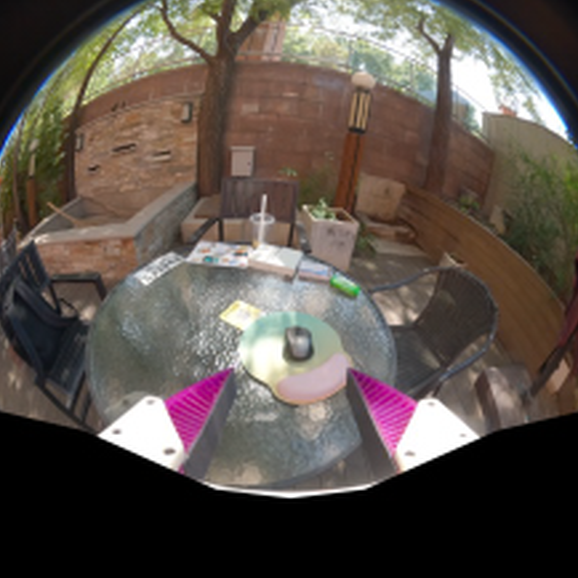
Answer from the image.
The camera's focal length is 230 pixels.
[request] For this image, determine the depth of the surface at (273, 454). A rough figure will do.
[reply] Approximately 30 cm.
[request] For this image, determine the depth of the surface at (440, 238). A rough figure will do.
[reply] Approximately 261 cm.
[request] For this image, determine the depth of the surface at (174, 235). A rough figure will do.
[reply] Approximately 239 cm.
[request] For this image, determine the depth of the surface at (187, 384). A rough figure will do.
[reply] Approximately 39 cm.
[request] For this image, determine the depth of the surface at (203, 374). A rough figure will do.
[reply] Approximately 41 cm.
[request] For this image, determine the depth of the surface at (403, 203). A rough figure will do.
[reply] Approximately 340 cm.
